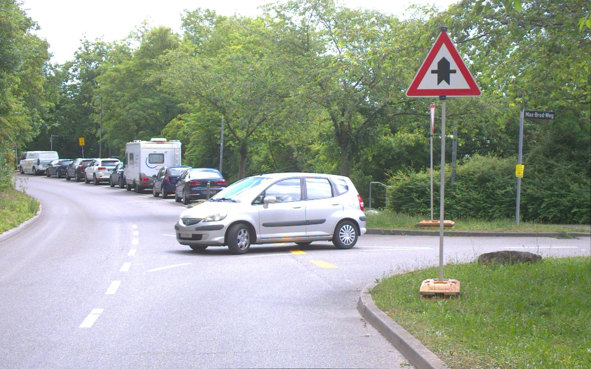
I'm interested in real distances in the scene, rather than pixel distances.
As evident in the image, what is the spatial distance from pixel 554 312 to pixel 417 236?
46.0ft

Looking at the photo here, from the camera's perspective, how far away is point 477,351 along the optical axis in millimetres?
8417

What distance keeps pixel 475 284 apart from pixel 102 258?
809cm

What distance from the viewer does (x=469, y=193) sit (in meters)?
29.8

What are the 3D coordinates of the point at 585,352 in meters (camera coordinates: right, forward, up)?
(2.34, 8.44, -1.36)

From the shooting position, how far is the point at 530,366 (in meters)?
7.61

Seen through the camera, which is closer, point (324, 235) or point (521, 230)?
point (324, 235)

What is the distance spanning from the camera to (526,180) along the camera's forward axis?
29.2m

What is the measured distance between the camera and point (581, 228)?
25136 mm

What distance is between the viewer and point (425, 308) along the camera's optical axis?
34.8ft

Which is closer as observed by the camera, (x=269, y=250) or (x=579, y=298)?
(x=579, y=298)

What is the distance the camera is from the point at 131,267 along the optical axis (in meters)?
17.0

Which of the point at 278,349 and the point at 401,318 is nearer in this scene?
the point at 278,349

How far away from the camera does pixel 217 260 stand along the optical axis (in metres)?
18.2

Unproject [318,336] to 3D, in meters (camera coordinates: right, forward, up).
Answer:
(0.23, 9.73, -1.43)

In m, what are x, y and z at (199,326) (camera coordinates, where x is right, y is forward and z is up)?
(-0.93, 10.48, -1.44)

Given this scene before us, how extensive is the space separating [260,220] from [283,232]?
19.7 inches

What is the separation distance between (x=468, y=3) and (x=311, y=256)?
755 centimetres

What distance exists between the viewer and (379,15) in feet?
86.1

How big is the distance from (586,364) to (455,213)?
2228 centimetres

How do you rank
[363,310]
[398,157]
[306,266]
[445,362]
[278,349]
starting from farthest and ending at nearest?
[398,157]
[306,266]
[363,310]
[278,349]
[445,362]

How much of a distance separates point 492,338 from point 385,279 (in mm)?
6344

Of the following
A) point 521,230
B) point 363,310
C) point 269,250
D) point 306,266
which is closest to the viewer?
point 363,310
